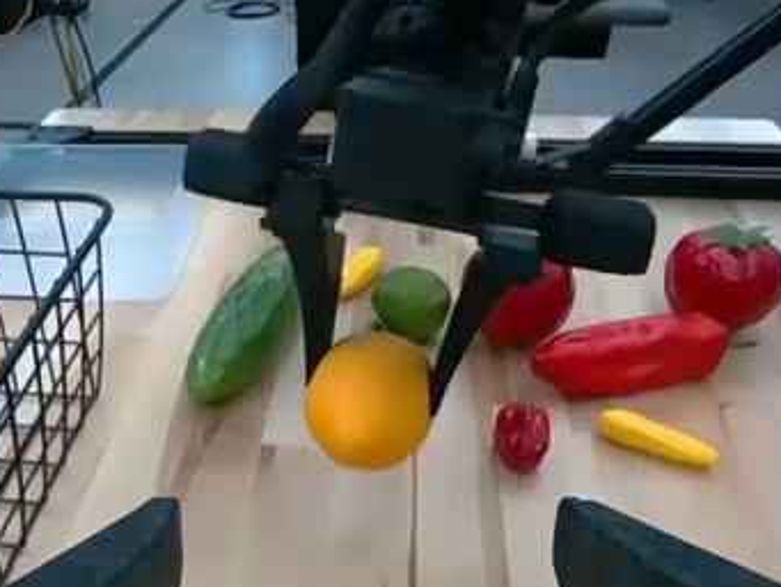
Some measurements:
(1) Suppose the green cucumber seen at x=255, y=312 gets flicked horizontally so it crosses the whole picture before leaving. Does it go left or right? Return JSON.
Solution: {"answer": "right"}
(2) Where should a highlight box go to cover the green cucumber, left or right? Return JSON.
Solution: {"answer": "left"}
